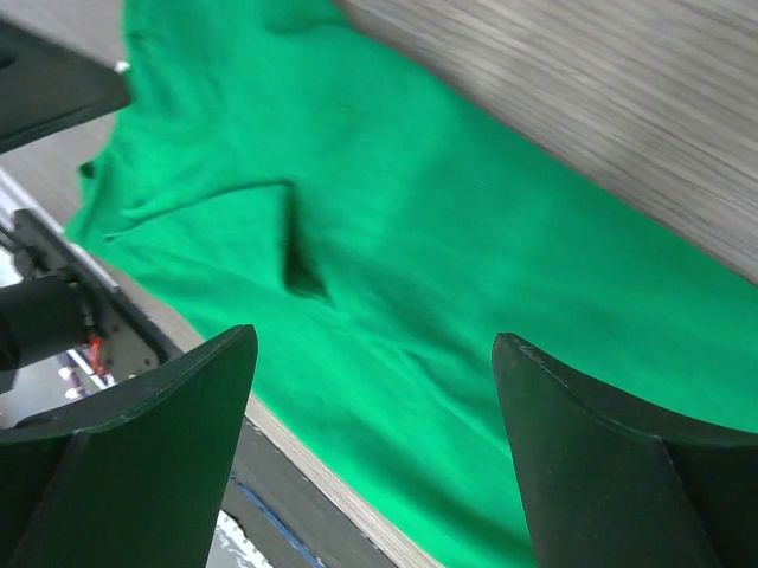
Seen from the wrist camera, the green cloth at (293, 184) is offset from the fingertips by 4 centimetres left.
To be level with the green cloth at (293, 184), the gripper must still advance 9 centimetres.
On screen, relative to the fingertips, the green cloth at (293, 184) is higher.
